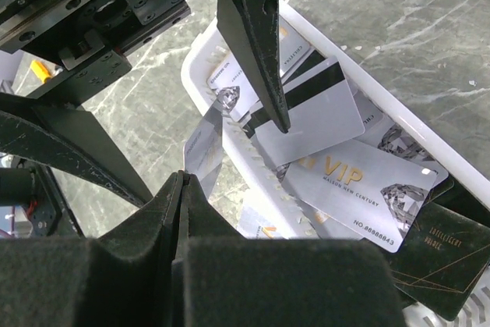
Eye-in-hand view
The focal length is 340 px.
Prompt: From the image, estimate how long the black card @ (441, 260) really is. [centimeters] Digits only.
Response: 5.3

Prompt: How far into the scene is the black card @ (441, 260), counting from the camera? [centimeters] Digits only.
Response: 18.5

